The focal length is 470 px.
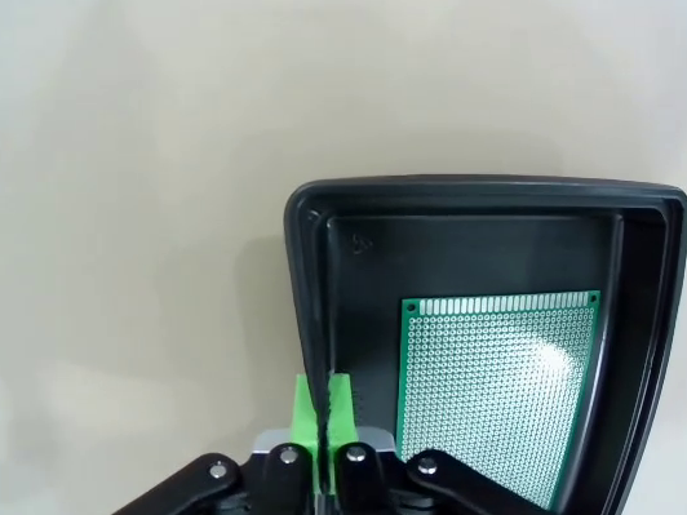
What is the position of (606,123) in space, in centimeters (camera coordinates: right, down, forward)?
(10.0, -5.1, 15.2)

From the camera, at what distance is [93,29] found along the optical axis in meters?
0.13

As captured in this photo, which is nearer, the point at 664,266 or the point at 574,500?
the point at 664,266

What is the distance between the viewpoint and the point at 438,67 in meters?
0.14

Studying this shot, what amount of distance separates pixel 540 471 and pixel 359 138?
0.16 metres

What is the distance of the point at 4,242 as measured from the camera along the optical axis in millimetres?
144

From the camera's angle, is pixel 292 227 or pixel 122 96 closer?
pixel 292 227

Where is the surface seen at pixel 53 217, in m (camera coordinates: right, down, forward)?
(-0.104, -0.015, 0.144)

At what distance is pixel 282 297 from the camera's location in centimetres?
15.7

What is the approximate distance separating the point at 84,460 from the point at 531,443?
0.19 metres

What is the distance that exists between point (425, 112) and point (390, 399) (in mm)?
101

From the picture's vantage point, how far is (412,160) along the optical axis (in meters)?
0.15

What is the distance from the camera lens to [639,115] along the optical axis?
152 millimetres

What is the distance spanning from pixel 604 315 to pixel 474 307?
59 millimetres

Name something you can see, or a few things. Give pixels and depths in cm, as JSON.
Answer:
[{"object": "ESD tray", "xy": [314, 319], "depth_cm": 12.1}, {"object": "BCB", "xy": [499, 396], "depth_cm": 17.0}]

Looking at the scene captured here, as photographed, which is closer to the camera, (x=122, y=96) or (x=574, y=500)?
(x=122, y=96)

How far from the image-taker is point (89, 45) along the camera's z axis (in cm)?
13.2

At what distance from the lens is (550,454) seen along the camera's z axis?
0.586 ft
